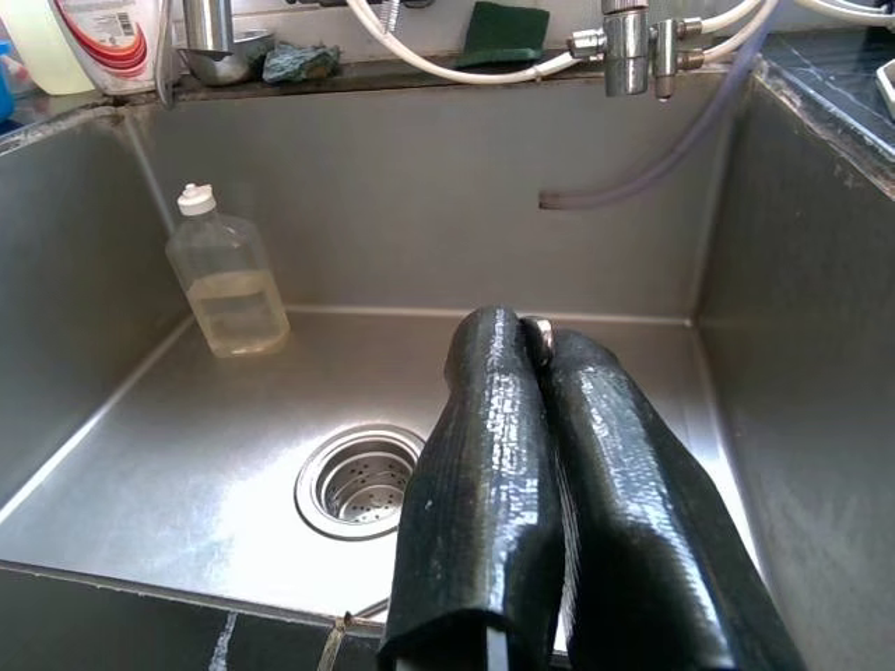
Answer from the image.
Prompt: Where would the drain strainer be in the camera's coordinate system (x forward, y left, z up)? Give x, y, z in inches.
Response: (17.2, 2.9, -4.7)

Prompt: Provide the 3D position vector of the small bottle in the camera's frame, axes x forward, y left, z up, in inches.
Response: (19.5, 8.1, 2.7)

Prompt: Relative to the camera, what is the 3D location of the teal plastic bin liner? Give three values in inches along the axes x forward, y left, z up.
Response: (17.2, 13.6, 7.1)

